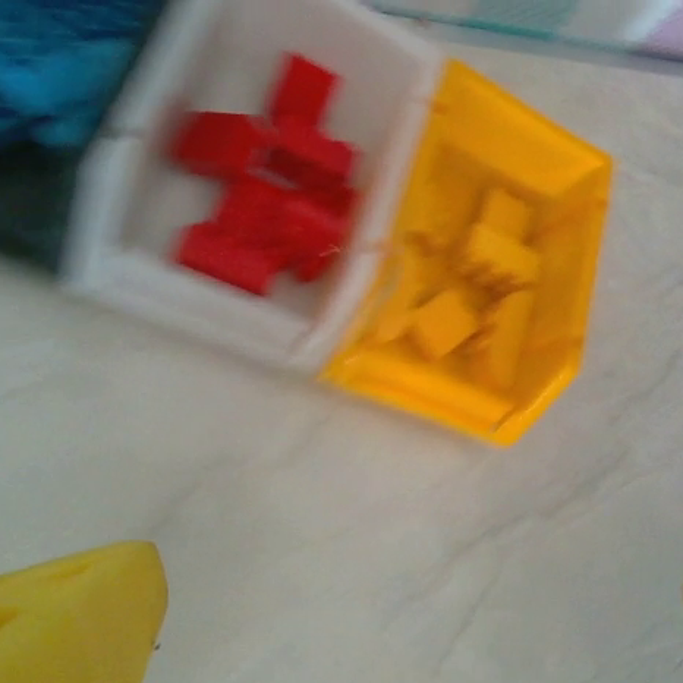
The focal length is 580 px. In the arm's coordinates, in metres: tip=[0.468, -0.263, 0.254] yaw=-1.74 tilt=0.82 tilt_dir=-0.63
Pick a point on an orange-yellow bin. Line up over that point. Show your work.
Orange-yellow bin: at (428, 400)
Where the gripper would land: (232, 527)
Offset right in the picture ≈ 0.095 m
Offset up in the picture ≈ 0.066 m
Picture right, in the arm's axes = (cos(yaw), sin(yaw)) = (cos(-1.74), sin(-1.74)) = (-0.168, -0.986)
Picture up, in the arm's axes = (-sin(yaw), cos(yaw)) = (0.986, -0.168)
Move = offset right * picture right + offset up * picture up = 0.095 * (-0.168, -0.986) + 0.066 * (0.986, -0.168) = (0.049, -0.105) m
Goal = tip + move = (0.468, -0.263) + (0.049, -0.105) = (0.517, -0.368) m
Length of the move = sqrt(0.049^2 + (-0.105)^2) = 0.116 m
Lined up to begin with (within 0.02 m)? 0.116 >= 0.02, so no
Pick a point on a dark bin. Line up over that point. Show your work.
Dark bin: at (2, 236)
Where the gripper would land: (232, 527)
Offset right in the picture ≈ -0.118 m
Offset up in the picture ≈ 0.138 m
Picture right, in the arm's axes = (cos(yaw), sin(yaw)) = (cos(-1.74), sin(-1.74)) = (-0.168, -0.986)
Picture up, in the arm's axes = (-sin(yaw), cos(yaw)) = (0.986, -0.168)
Move = offset right * picture right + offset up * picture up = -0.118 * (-0.168, -0.986) + 0.138 * (0.986, -0.168) = (0.156, 0.093) m
Goal = tip + move = (0.468, -0.263) + (0.156, 0.093) = (0.624, -0.170) m
Length of the move = sqrt(0.156^2 + 0.093^2) = 0.182 m
Lined up to begin with (within 0.02 m)? 0.182 >= 0.02, so no
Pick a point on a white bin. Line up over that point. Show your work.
White bin: at (216, 314)
Where the gripper would land: (232, 527)
Offset right in the picture ≈ -0.019 m
Offset up in the picture ≈ 0.100 m
Picture right, in the arm's axes = (cos(yaw), sin(yaw)) = (cos(-1.74), sin(-1.74)) = (-0.168, -0.986)
Picture up, in the arm's axes = (-sin(yaw), cos(yaw)) = (0.986, -0.168)
Move = offset right * picture right + offset up * picture up = -0.019 * (-0.168, -0.986) + 0.100 * (0.986, -0.168) = (0.102, 0.002) m
Goal = tip + move = (0.468, -0.263) + (0.102, 0.002) = (0.570, -0.261) m
Length of the move = sqrt(0.102^2 + 0.002^2) = 0.102 m
Lined up to begin with (within 0.02 m)? 0.102 >= 0.02, so no
